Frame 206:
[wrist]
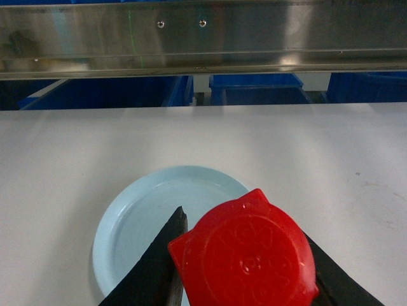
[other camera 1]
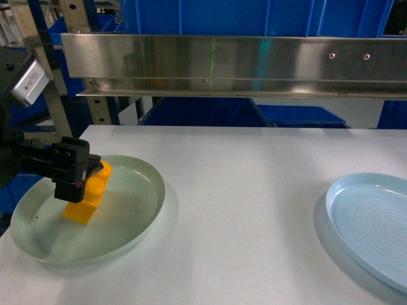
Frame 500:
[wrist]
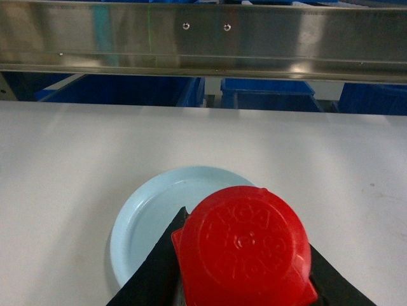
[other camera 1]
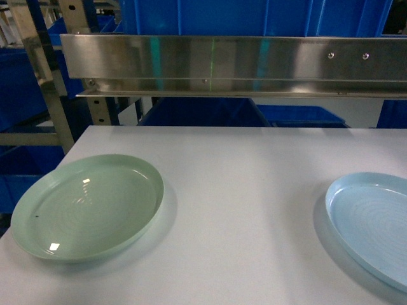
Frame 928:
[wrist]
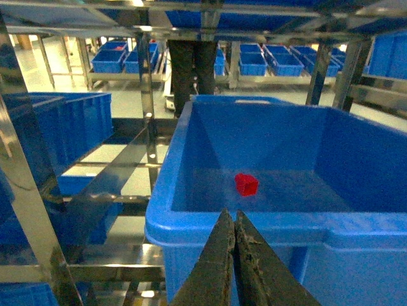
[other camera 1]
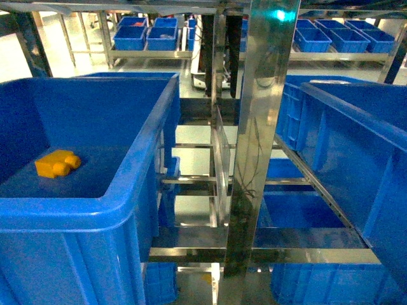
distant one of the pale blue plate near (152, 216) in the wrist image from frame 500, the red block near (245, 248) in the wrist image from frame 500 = the pale blue plate
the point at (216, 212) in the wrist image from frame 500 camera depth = 67 mm
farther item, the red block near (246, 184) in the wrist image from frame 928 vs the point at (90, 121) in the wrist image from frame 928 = the point at (90, 121) in the wrist image from frame 928
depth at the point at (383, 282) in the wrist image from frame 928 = 183 mm
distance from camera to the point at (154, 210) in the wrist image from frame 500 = 304 mm
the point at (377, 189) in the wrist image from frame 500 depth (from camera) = 349 mm
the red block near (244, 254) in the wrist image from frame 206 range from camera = 63 mm
